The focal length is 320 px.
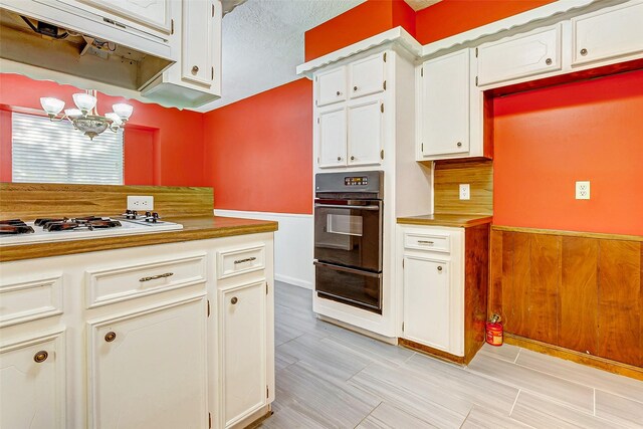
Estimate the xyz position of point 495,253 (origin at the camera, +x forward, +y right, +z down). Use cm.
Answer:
(249, 136, 31)

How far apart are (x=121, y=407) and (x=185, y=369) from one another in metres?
0.23

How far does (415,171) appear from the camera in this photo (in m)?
2.59

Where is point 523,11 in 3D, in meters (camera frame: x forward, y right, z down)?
(2.09, 1.32, -1.33)

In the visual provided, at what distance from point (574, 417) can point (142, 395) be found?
1.99 m

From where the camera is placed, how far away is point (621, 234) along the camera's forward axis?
1992 millimetres

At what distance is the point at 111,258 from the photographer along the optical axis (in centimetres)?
103

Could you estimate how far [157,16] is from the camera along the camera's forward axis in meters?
1.47

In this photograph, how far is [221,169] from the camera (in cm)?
531

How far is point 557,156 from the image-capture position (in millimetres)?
2236

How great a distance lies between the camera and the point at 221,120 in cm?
529

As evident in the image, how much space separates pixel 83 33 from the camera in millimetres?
1270

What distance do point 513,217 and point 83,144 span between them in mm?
5197

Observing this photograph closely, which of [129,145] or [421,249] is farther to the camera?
[129,145]

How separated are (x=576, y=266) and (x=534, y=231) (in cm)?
33

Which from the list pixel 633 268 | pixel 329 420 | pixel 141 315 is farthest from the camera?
pixel 633 268

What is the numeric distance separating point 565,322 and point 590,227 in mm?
663

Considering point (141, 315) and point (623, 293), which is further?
point (623, 293)

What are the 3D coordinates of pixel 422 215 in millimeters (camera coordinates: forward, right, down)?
(2648, 836, 8)

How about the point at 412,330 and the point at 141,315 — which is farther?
the point at 412,330

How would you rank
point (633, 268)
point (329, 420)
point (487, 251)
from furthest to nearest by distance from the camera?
1. point (487, 251)
2. point (633, 268)
3. point (329, 420)

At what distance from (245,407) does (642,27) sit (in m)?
2.81

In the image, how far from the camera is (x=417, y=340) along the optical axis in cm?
227
